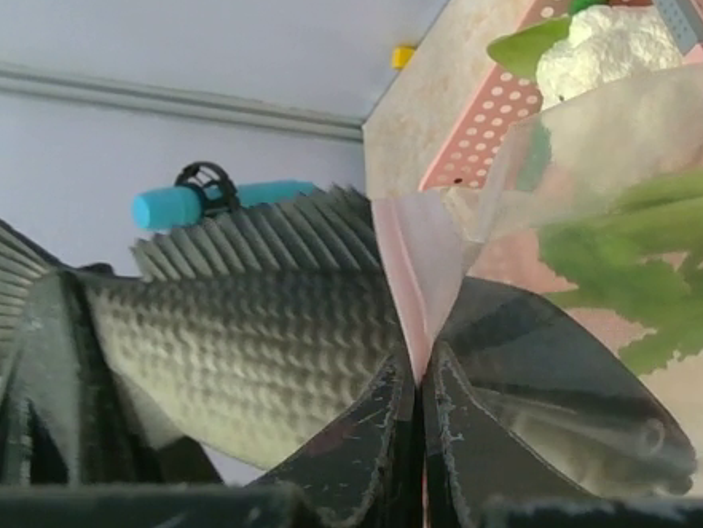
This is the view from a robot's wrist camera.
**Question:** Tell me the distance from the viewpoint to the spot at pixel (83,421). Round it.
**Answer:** It's about 18 cm away.

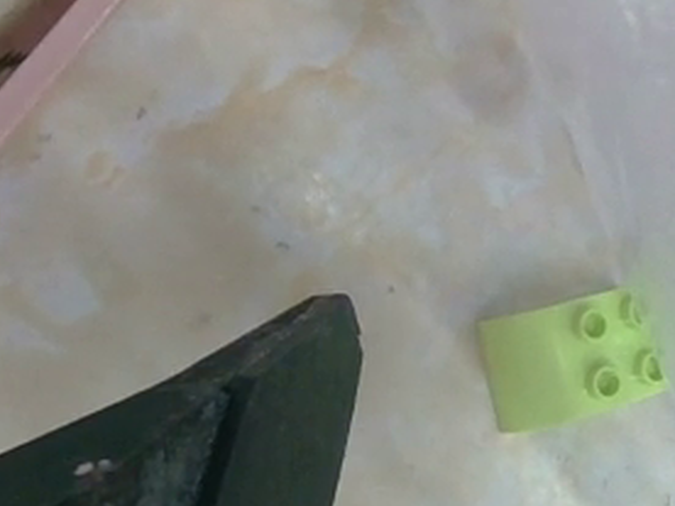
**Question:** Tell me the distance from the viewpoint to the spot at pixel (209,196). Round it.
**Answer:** It's about 28 cm away.

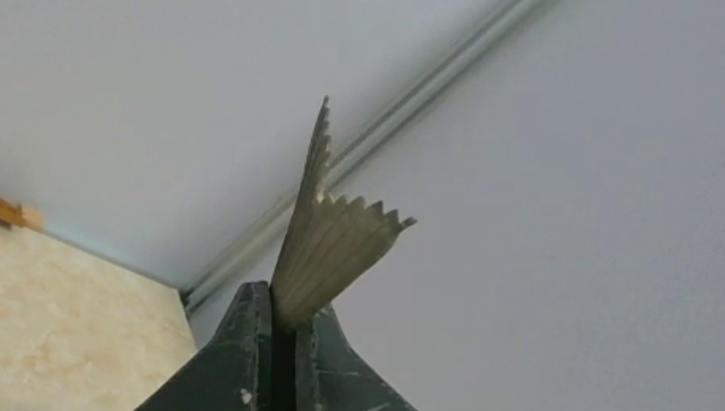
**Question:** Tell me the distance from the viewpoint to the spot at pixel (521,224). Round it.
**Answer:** It's about 71 cm away.

